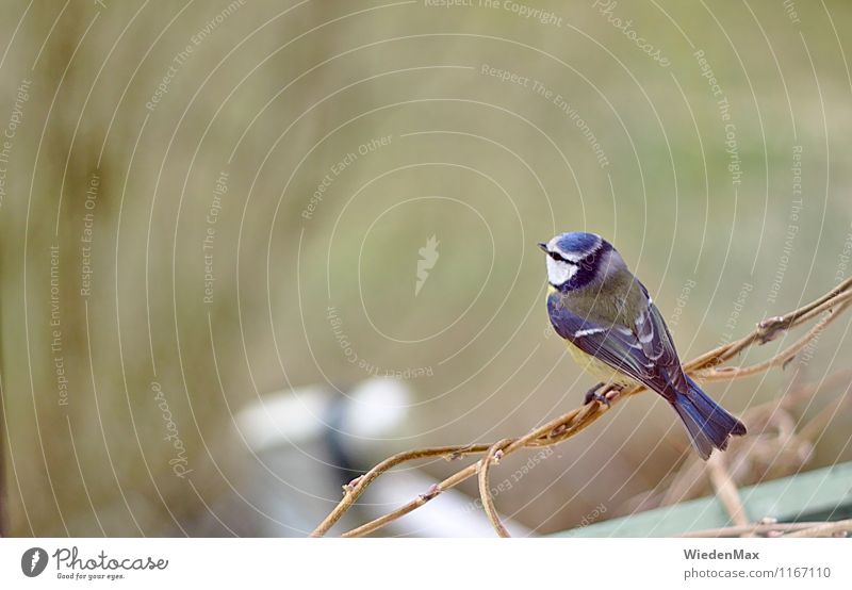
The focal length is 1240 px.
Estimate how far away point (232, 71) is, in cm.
53.2
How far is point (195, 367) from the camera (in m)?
0.533
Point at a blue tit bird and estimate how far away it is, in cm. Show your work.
Location: (624, 334)
Endpoints: (547, 243), (722, 449)
Span in the image = √((722 − 547)² + (449 − 243)²) = 270 px
Physical span ≈ 10.5 cm
Depth = focal length × physical span / span in the image = 1240 × 10.5 / 270 = 48.2 cm
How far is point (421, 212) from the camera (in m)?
0.516
